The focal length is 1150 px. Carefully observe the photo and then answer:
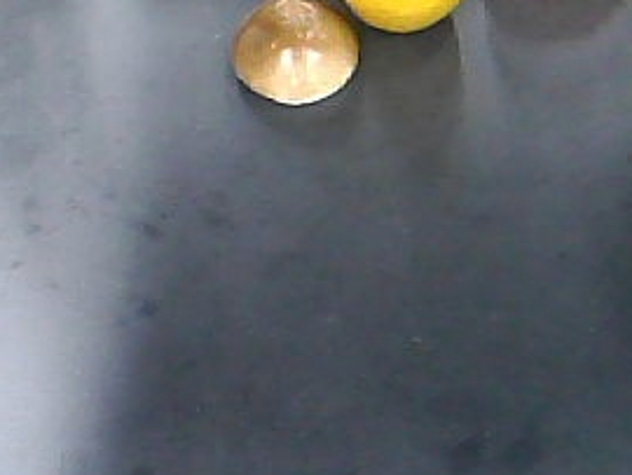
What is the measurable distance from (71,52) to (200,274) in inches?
7.12

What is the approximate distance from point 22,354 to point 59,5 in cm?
24.3

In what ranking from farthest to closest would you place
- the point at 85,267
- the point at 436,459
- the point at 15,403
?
the point at 85,267 → the point at 15,403 → the point at 436,459

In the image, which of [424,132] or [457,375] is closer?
[457,375]

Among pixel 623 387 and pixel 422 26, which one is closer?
pixel 623 387

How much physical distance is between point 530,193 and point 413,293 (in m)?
0.085

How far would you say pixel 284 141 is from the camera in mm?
619

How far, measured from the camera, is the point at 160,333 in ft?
1.800

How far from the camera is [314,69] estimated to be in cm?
63.4

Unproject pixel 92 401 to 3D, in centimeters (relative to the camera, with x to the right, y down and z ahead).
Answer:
(-10.2, 7.5, 52.7)

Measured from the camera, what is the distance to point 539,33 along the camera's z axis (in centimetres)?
65.2

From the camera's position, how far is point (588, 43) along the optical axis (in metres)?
0.645

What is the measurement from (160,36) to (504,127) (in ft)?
0.675

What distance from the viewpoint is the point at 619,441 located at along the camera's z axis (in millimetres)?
494

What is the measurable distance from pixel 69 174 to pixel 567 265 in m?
0.261

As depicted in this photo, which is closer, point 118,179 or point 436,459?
point 436,459

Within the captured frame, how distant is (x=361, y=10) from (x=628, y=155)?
16.3cm

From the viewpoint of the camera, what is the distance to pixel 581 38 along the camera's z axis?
0.648 metres

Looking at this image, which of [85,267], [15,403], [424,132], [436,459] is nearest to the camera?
[436,459]

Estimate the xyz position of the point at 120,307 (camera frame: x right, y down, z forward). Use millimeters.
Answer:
(-94, 34, 560)

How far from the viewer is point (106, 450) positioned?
511 mm

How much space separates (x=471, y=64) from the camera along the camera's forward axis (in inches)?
25.29

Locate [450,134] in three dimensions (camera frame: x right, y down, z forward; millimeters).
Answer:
(70, -53, 612)
